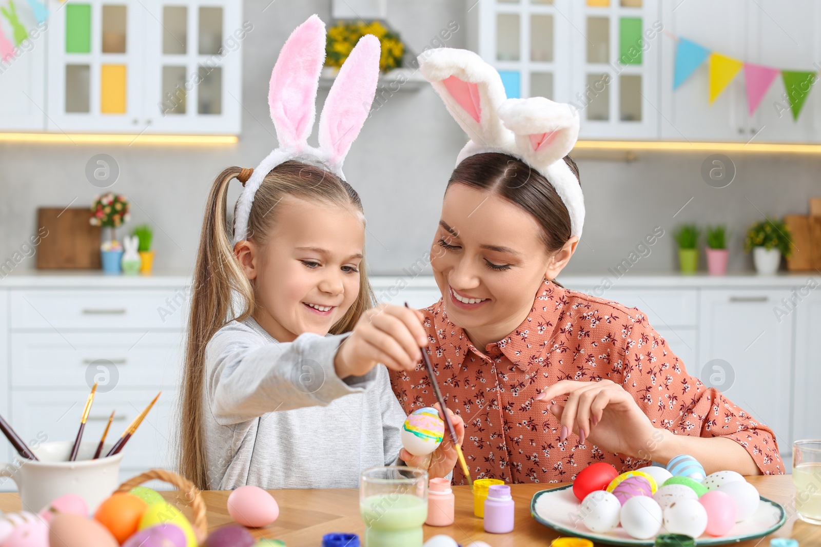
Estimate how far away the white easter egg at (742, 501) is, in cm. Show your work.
Edges: (726, 482), (747, 519)
True size ≈ 4.9 cm
Apparent size = √((747 - 726)² + (519 - 482)²) = 43 px
Focal length ≈ 730 px
Distance from the camera = focal length · true size / apparent size = 730 · 4.9 / 43 = 83.2 cm
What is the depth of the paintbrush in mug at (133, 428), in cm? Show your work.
Edges: (160, 392), (111, 455)
True size ≈ 9.0 cm
Apparent size = √((160 - 111)² + (455 - 392)²) = 80 px
Distance from the camera = focal length · true size / apparent size = 730 · 9.0 / 80 = 82.1 cm
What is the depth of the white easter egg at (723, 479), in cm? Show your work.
Edges: (703, 485), (739, 473)
True size ≈ 4.8 cm
Apparent size = √((739 - 703)² + (485 - 473)²) = 38 px
Distance from the camera = focal length · true size / apparent size = 730 · 4.8 / 38 = 92.2 cm
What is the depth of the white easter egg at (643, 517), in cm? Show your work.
Edges: (641, 495), (641, 539)
True size ≈ 4.8 cm
Apparent size = 539 - 495 = 44 px
Distance from the camera = focal length · true size / apparent size = 730 · 4.8 / 44 = 79.6 cm
